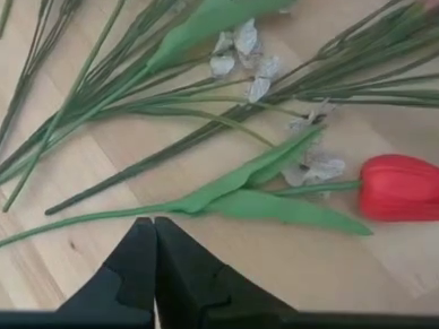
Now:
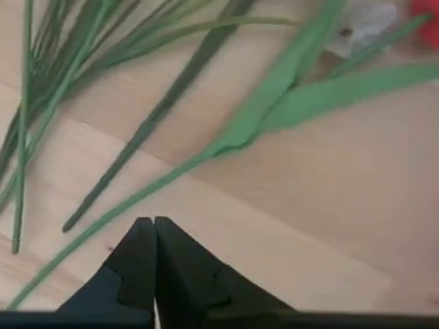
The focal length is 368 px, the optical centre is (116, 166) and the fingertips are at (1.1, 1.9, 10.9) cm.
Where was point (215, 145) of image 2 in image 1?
[175, 204]
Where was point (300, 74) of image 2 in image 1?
[252, 181]
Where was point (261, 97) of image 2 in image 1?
[220, 185]
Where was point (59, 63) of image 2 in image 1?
[100, 94]
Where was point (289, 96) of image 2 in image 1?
[240, 193]
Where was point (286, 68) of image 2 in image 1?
[244, 172]
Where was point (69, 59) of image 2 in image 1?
[107, 93]
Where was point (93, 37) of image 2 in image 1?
[130, 86]
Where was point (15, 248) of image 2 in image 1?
[5, 208]
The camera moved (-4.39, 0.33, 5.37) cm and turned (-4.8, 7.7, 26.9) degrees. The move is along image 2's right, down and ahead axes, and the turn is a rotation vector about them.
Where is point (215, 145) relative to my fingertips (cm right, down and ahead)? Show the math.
Same point in image 1: (175, 204)
Lens distortion: small
With the camera's turn undone = (175, 204) rotated by (4.8, -7.7, -26.9) degrees = (130, 155)
Shift in x = 130 - 215 = -85 px
Pixels from centre = 130 - 116 = 14 px
Depth = (focal length × move right - pixels from centre × move ahead) / shift = (368 × (-4.39) - 14 × 5.37) / (-85) = (-1615.52 - 75.18) / (-85) = -1690.7 / (-85) = 19.9 cm
Right of the camera = (x - centre x) × depth / focal length = (215 - 116) × 19.9 / 368 = 5.4 cm
Down from the camera = (y - centre y) × depth / focal length = (145 - 166) × 19.9 / 368 = -1.1 cm
From the fingertips = (right, down, depth) - fingertips = (5.4, -1.1, 19.9) - (1.1, 1.9, 10.9) = (4.3, -3.0, 9.0) cm
Is that point where the fingertips would close? no
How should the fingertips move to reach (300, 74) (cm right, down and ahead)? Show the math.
Same point in image 1: (252, 181)
Lens distortion: small
With the camera's turn undone = (252, 181) rotated by (4.8, -7.7, -26.9) degrees = (186, 101)
Shift in x = 186 - 300 = -114 px
Pixels from centre = 186 - 116 = 70 px
Depth = (focal length × move right - pixels from centre × move ahead) / shift = (368 × (-4.39) - 70 × 5.37) / (-114) = (-1615.52 - 375.9) / (-114) = -1991.42 / (-114) = 17.5 cm
Right of the camera = (x - centre x) × depth / focal length = (300 - 116) × 17.5 / 368 = 8.8 cm
Down from the camera = (y - centre y) × depth / focal length = (74 - 166) × 17.5 / 368 = -4.4 cm
From the fingertips = (right, down, depth) - fingertips = (8.8, -4.4, 17.5) - (1.1, 1.9, 10.9) = (7.7, -6.3, 6.6) cm
Is that point where the fingertips would close? no
